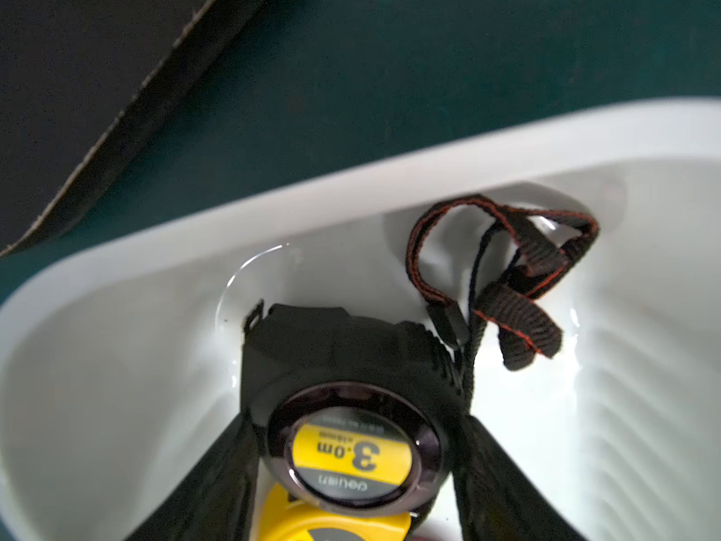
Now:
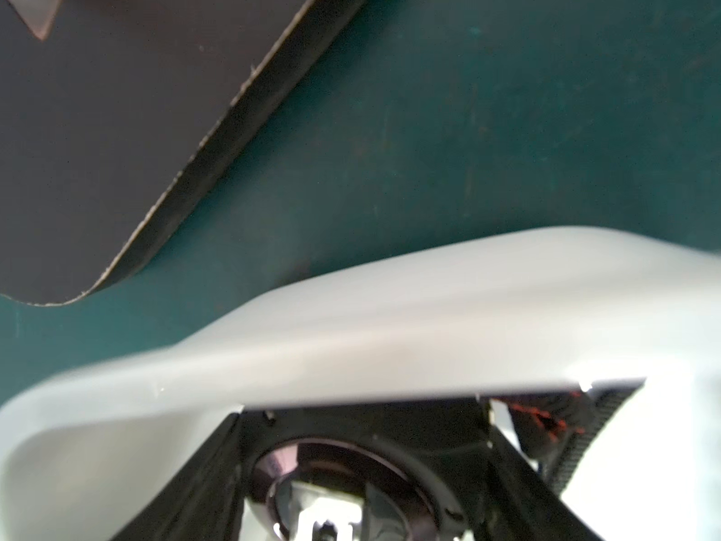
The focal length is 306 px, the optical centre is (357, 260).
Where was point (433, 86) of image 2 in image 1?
[354, 45]
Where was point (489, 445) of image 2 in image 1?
moved
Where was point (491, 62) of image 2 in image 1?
[398, 27]
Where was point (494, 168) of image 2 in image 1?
[406, 116]
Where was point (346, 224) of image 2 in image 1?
[286, 169]
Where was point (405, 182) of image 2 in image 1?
[336, 129]
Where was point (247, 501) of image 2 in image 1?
moved
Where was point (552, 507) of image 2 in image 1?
on the gripper
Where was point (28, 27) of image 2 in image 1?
out of view
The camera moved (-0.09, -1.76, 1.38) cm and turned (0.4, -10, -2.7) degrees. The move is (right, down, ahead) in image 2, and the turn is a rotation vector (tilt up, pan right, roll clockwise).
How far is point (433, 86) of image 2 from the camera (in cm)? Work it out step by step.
Match in image 1: (354, 45)
Lens distortion: small, but non-square pixels can throw off triangulation
Depth ≈ 7.1 cm
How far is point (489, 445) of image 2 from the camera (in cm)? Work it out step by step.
Match in image 1: it moved, so can't triangulate
Depth ≈ 7.2 cm
